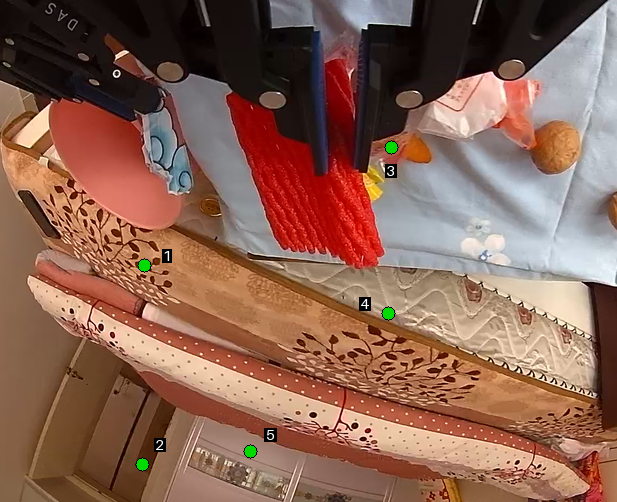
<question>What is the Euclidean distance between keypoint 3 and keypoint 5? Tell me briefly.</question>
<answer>About 269.6 centimeters apart.</answer>
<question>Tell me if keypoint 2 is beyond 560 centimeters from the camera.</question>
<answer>No.</answer>
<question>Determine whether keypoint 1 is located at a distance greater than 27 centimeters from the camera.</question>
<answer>Yes.</answer>
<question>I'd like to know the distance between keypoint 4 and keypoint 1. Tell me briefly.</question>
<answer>Just about 45.0 centimeters.</answer>
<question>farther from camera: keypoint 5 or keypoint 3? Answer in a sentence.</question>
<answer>Keypoint 5 is the more distant one.</answer>
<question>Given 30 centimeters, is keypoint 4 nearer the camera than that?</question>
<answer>No.</answer>
